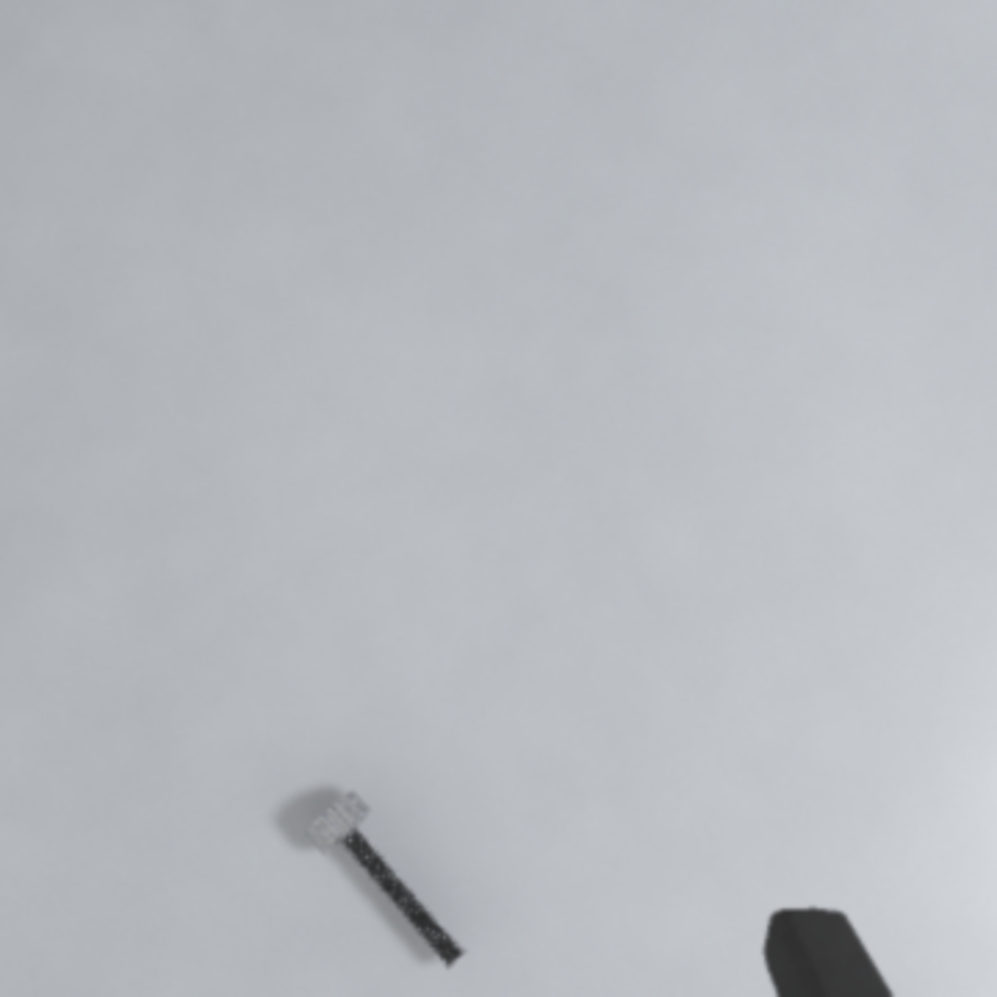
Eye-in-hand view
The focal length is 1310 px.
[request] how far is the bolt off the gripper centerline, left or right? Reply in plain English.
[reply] The horizontal offset in the image from the tool tip to the bolt is 2.4 cm to the right.
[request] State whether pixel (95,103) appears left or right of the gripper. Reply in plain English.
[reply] To grasp pixel (95,103), the jaws have to slide left.
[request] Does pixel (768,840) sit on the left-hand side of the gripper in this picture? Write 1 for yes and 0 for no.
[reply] 0
